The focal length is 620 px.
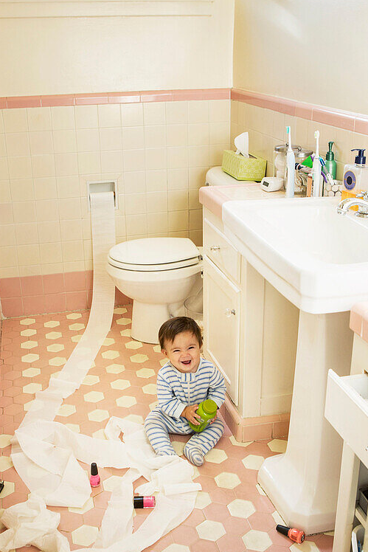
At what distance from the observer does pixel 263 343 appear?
2258 mm

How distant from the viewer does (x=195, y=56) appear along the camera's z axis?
3.33m

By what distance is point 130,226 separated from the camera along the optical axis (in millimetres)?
3540

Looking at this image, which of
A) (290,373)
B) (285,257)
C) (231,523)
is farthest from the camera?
(290,373)

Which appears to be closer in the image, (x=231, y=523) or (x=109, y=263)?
(x=231, y=523)

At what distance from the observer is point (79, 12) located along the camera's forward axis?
10.1 ft

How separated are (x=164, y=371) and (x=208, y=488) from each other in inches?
18.5

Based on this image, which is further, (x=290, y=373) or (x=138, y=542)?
(x=290, y=373)

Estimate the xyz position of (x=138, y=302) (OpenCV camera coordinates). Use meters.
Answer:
(-0.23, 0.14, 3.17)

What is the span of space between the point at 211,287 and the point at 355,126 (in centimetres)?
84

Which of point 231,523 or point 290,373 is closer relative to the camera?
point 231,523

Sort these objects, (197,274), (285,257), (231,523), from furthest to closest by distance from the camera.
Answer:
(197,274) → (231,523) → (285,257)

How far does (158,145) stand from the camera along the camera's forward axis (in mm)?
3426

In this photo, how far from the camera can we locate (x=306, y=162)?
244cm

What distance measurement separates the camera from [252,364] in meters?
2.28

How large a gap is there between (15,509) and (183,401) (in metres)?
0.72

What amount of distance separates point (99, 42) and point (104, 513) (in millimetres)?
2292

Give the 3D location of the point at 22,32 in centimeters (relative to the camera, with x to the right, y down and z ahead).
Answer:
(-80, -120, 306)

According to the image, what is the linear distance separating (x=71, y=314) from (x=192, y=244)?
0.87 metres

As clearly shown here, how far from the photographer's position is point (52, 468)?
2232mm

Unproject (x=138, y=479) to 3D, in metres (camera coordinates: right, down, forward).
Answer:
(-0.16, 0.71, 2.18)

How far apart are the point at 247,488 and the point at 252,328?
55 cm

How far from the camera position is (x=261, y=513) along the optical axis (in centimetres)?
202
